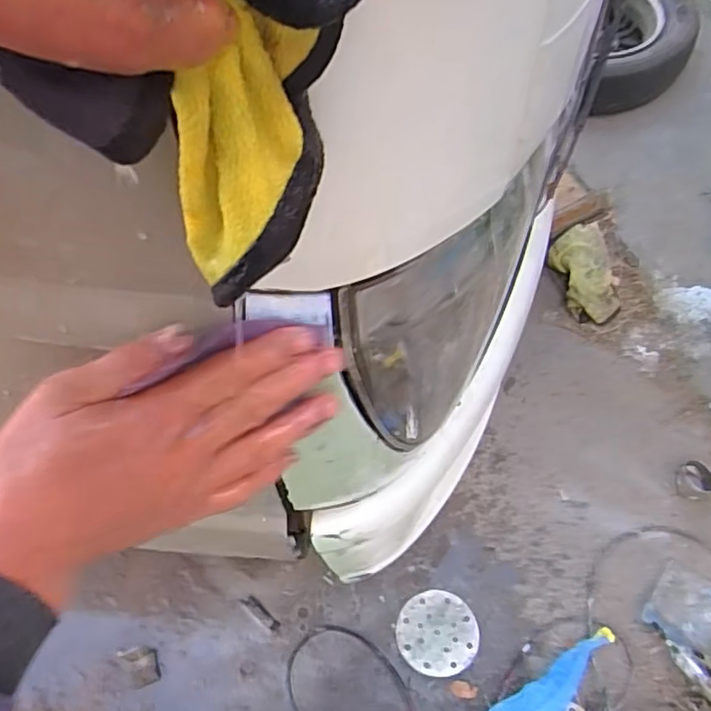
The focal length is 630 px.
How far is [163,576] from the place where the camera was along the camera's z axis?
1176mm

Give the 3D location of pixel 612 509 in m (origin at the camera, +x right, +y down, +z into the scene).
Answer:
(0.488, 0.291, 1.191)

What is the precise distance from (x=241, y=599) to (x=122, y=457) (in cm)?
93.1

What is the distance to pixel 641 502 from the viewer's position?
1.19 metres

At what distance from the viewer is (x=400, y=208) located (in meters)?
0.31

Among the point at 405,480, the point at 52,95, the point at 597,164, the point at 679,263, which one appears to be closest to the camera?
the point at 52,95

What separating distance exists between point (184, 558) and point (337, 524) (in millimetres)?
641

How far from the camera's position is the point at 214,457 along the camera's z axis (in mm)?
341

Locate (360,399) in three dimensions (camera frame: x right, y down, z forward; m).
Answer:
(0.003, 0.029, 0.415)

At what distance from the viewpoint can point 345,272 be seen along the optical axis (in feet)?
1.07

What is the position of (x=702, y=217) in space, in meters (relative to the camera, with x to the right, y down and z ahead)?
(0.807, -0.321, 1.460)

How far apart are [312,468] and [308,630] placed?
0.75 meters

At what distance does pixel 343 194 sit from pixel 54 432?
0.18 metres

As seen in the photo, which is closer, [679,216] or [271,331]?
[271,331]

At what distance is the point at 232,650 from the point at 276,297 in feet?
3.20

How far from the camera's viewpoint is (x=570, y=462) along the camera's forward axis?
48.93 inches

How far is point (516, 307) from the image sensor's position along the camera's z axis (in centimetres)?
77.7

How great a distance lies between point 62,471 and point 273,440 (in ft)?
0.36

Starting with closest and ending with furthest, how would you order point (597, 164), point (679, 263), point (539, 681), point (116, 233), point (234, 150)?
1. point (234, 150)
2. point (116, 233)
3. point (539, 681)
4. point (679, 263)
5. point (597, 164)

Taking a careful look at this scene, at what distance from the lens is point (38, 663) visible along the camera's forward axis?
1.10 meters

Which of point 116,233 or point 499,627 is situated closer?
point 116,233

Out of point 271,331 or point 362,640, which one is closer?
point 271,331

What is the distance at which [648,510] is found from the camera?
3.887ft
